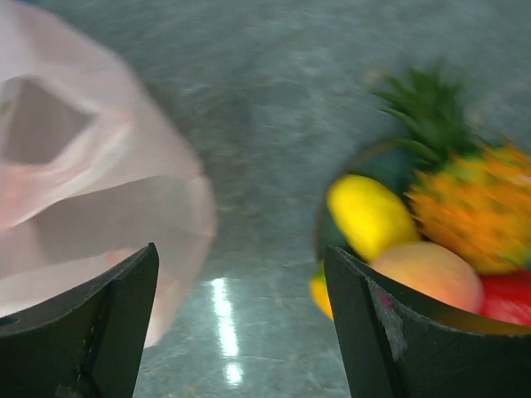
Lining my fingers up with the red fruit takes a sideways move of 20.8 centimetres to the right.
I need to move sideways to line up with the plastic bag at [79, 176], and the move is 10.7 centimetres to the left.
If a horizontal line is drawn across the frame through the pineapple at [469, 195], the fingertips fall below it.
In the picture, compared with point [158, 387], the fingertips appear higher.
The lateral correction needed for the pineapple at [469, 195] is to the right.
